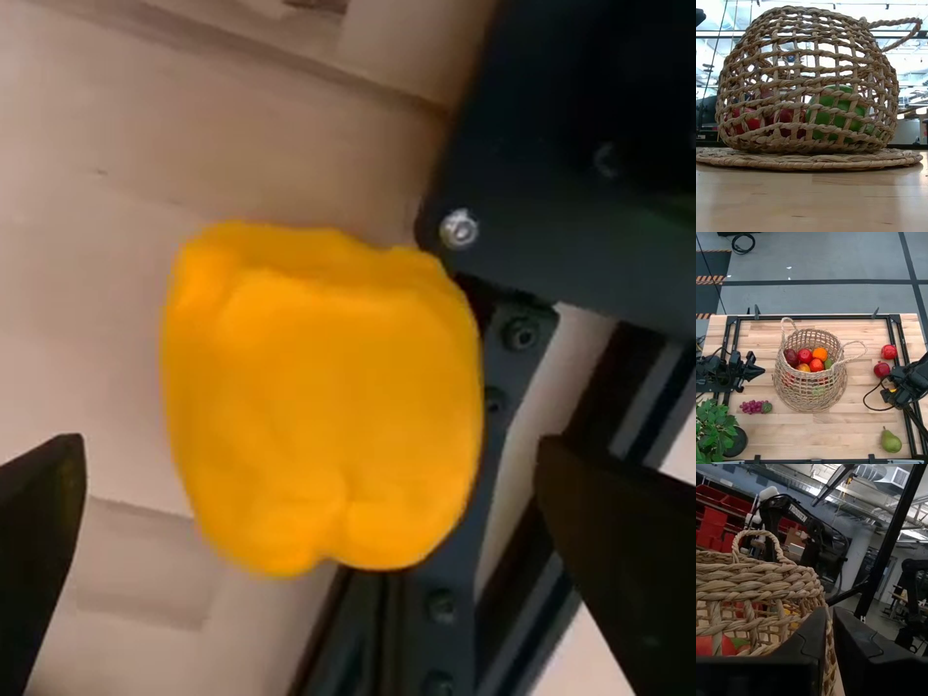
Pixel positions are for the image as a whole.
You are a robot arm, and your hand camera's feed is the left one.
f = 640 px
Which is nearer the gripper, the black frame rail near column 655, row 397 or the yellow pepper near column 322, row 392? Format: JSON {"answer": "yellow pepper"}
